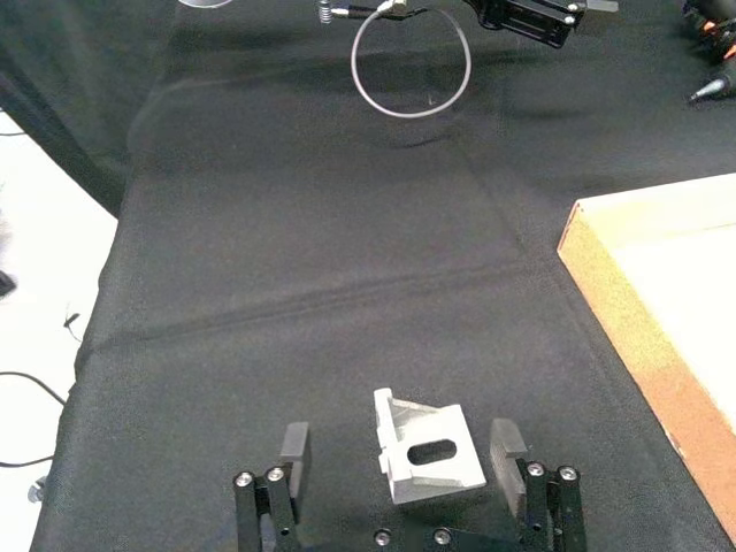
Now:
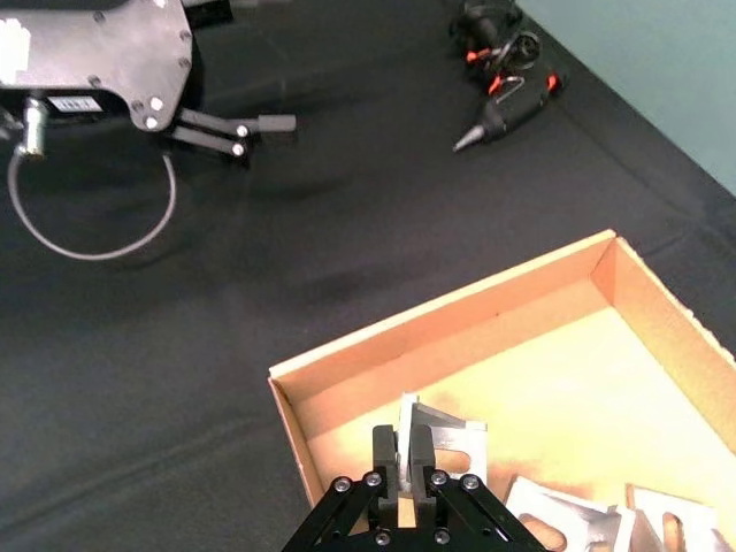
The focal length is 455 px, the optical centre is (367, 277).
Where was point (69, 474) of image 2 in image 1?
[366, 275]
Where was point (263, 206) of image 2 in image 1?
[513, 120]
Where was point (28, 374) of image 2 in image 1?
[321, 204]
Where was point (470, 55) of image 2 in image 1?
[709, 24]
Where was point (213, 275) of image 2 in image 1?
[475, 160]
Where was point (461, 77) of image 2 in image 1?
[688, 52]
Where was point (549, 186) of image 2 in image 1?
out of view
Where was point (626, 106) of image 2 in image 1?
out of view
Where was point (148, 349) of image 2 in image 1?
[424, 201]
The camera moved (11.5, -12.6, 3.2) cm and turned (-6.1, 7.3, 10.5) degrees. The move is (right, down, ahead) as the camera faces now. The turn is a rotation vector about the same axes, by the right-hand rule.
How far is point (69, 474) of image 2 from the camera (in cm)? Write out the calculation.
Same point in image 1: (366, 275)
Lens distortion: small
Corrected for the turn = (366, 275) rotated by (6.1, -7.3, -10.5) degrees = (303, 232)
Shift in y = 232 - 474 = -242 px
Pixels from centre = 232 - 277 = -45 px
Depth = (focal length * move down - pixels from centre * move ahead) / shift = (455 * (-12.6) - (-45) * 3.2) / (-242) = (-5733 - (-144)) / (-242) = -5589 / (-242) = 23.1 cm
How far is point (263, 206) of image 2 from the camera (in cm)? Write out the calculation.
Same point in image 1: (513, 120)
Lens distortion: small
Corrected for the turn = (513, 120) rotated by (6.1, -7.3, -10.5) degrees = (421, 50)
Shift in x = 421 - 263 = 158 px
Pixels from centre = 421 - 367 = 54 px
Depth = (focal length * move right - pixels from centre * move ahead) / shift = (455 * 11.5 - 54 * 3.2) / 158 = (5232.5 - 172.8) / 158 = 5059.7 / 158 = 32.0 cm
